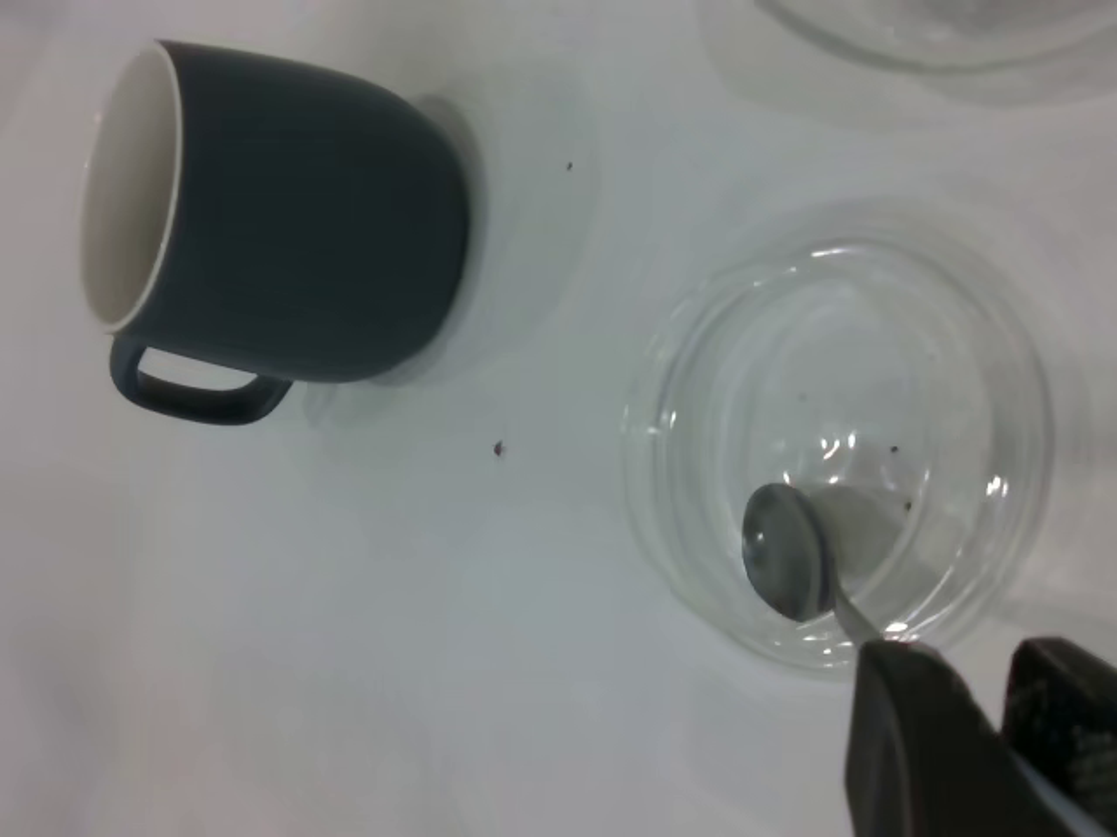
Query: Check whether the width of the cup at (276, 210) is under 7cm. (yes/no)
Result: no
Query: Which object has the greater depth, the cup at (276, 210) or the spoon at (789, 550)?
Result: the cup
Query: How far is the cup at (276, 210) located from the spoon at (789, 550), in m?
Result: 0.160m
